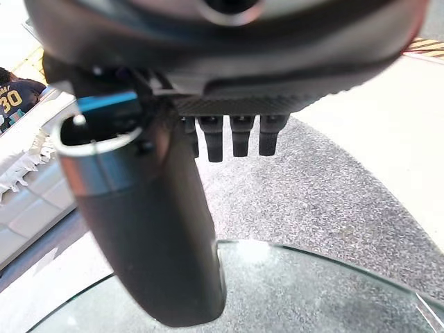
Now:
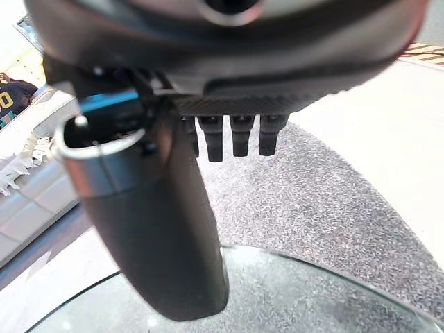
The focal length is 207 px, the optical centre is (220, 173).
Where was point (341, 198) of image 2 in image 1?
[351, 196]
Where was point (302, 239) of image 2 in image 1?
[310, 238]
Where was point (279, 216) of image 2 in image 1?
[287, 215]
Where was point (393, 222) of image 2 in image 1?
[404, 222]
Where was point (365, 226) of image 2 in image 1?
[376, 226]
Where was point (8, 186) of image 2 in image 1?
[17, 182]
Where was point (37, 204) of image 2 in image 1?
[45, 200]
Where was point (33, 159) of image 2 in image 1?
[41, 156]
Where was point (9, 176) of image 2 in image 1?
[18, 173]
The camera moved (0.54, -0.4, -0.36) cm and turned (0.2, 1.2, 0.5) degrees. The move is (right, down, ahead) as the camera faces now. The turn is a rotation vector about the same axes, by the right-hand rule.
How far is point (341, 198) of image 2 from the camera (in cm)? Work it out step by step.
Match in image 1: (351, 196)
Lens distortion: small
Without the rotation = (351, 196) rotated by (-0.2, -1.2, -0.5) degrees = (345, 195)
Shift in x = 345 - 341 = 4 px, too small to triangulate
Depth: about 43.0 cm
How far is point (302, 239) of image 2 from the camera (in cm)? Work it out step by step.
Match in image 1: (310, 238)
Lens distortion: small
Without the rotation = (310, 238) rotated by (-0.2, -1.2, -0.5) degrees = (306, 237)
Shift in x = 306 - 302 = 4 px, too small to triangulate
Depth: about 41.3 cm
